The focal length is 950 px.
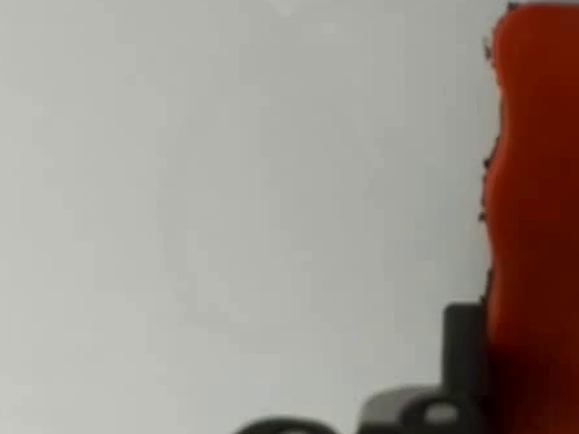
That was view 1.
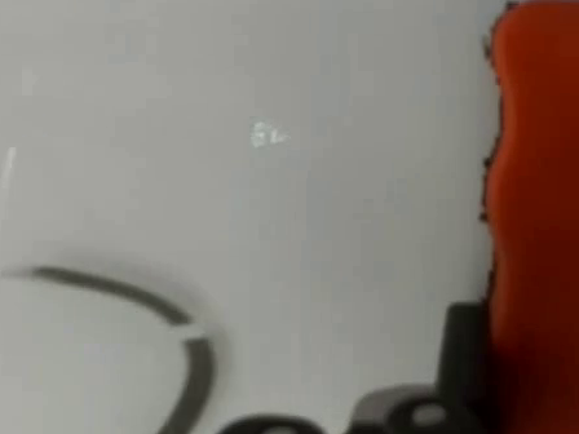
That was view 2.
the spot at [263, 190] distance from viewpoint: 16.1cm
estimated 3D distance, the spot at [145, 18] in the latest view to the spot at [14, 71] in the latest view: 2.2cm
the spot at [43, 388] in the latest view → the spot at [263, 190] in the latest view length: 5.0cm
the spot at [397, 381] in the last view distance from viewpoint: 16.8cm
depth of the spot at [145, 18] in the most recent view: 15.5cm
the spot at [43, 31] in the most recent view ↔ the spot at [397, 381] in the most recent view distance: 8.1cm
